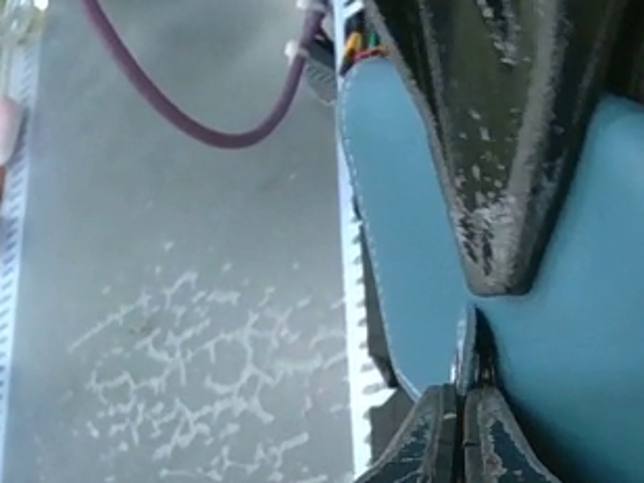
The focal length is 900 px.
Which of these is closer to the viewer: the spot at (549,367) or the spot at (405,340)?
The spot at (549,367)
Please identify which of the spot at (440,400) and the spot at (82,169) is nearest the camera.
The spot at (440,400)
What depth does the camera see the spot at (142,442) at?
Around 53.1 centimetres
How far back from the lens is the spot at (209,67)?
Around 59.1 centimetres
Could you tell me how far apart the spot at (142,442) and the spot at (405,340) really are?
Around 39.0 centimetres
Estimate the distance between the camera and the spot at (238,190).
Around 52.7 centimetres
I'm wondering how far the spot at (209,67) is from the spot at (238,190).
Around 10.5 centimetres
